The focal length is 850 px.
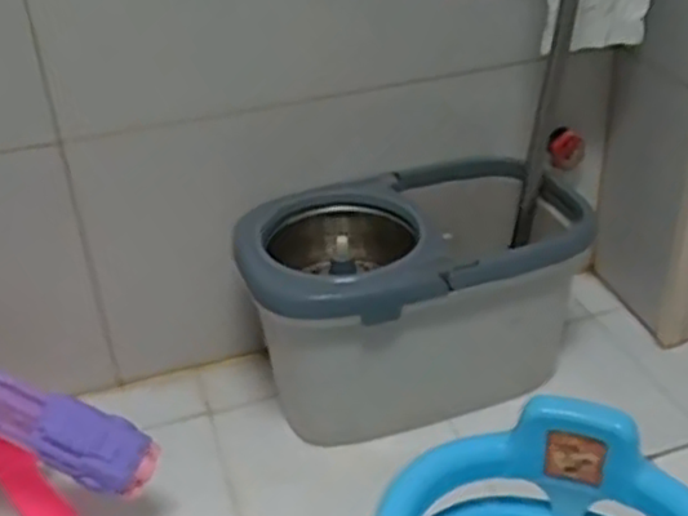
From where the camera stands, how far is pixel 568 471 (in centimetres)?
74.9

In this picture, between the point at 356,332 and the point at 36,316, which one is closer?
the point at 356,332

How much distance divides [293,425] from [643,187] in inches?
22.91

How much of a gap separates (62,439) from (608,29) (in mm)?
787

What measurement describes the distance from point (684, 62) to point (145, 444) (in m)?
0.76

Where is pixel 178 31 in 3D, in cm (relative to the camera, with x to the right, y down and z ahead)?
(-25.1, -34.5, 129.7)

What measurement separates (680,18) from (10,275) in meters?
0.88

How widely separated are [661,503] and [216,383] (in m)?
0.64

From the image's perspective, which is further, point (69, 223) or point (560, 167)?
point (560, 167)

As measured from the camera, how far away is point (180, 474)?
1.07m

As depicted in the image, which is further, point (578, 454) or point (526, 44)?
point (526, 44)

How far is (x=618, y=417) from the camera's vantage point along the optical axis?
704 millimetres

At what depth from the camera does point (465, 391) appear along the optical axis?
3.727ft

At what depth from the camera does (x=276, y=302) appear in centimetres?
96.1

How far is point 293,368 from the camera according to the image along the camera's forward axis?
1.07 m

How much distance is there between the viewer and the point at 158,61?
1329 millimetres

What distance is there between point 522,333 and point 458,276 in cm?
18.1

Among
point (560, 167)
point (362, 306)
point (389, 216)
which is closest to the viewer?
point (362, 306)

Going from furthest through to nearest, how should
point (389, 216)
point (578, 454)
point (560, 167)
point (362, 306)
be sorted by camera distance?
1. point (560, 167)
2. point (389, 216)
3. point (362, 306)
4. point (578, 454)

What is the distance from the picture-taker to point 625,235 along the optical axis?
1251 mm

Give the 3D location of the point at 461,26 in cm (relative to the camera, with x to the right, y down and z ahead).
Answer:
(15.6, -30.7, 113.1)

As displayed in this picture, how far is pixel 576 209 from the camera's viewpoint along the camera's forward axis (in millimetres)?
1103

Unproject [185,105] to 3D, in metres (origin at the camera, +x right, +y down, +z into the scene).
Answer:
(-0.256, -0.246, 1.372)
